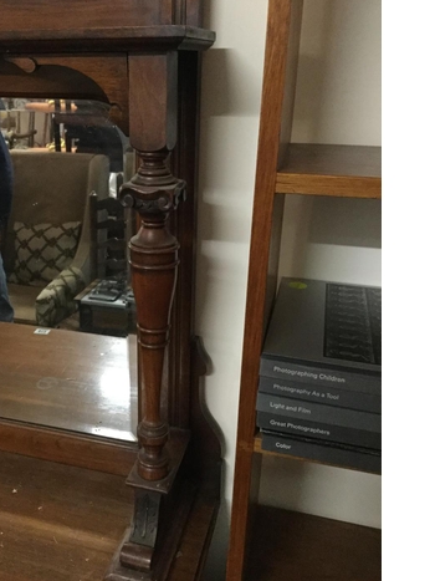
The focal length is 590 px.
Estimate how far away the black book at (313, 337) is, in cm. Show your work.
Opposite edges: (265, 336), (381, 336)
Physical size ≈ 15.5 cm
Size in pixels = 381 − 265 = 116 px
Distance = focal length × physical size ÷ size in pixels = 590 × 15.5 ÷ 116 = 78.8 cm
